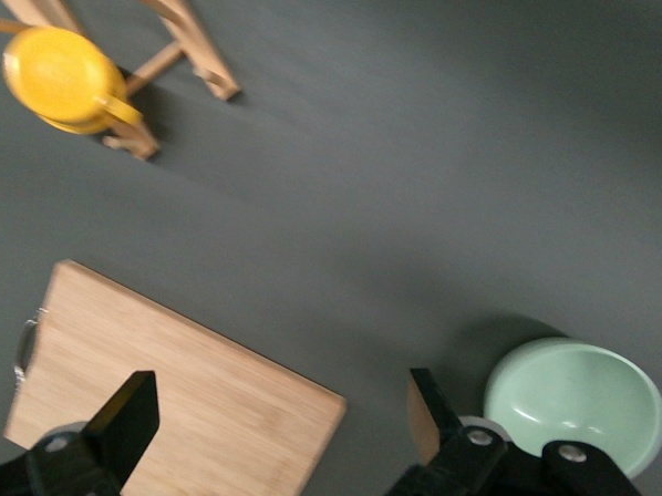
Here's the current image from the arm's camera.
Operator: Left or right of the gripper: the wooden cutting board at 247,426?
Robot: left
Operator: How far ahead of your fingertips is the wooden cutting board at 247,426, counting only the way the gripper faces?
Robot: roughly 270 mm
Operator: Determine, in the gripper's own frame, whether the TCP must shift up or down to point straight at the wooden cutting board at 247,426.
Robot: down
